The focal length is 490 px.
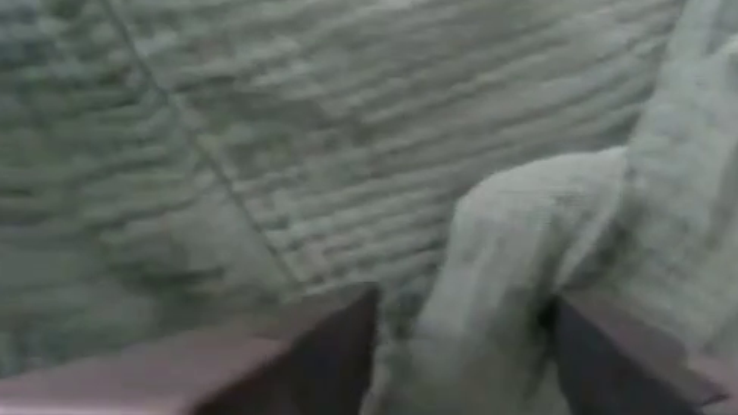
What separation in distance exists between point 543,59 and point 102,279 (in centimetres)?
11.6

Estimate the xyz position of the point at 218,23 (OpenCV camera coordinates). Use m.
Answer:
(-0.033, -0.041, 0.113)

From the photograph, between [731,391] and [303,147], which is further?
[303,147]

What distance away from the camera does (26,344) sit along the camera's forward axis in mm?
116

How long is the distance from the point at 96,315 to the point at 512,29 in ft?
0.39

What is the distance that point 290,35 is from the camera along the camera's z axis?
0.371ft

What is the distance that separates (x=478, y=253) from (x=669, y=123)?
60mm

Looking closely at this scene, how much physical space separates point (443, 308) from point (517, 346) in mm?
21

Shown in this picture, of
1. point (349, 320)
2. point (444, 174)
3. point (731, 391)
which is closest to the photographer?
point (731, 391)

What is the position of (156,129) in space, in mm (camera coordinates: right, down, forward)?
(-47, -17, 116)

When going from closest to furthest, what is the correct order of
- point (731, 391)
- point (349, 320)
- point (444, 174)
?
point (731, 391) < point (349, 320) < point (444, 174)

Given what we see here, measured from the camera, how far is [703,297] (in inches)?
4.59

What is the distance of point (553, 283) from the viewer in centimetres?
11.0

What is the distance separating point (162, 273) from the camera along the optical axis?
0.386 ft

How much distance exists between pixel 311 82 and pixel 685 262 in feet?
0.34

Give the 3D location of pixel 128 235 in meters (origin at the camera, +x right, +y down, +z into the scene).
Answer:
(-0.054, 0.006, 0.117)

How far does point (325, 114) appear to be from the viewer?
115mm

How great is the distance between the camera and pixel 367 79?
11.4cm

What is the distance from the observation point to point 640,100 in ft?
0.39

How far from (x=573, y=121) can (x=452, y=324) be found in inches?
2.29

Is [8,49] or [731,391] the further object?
[8,49]

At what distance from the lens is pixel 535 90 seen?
11.7 centimetres
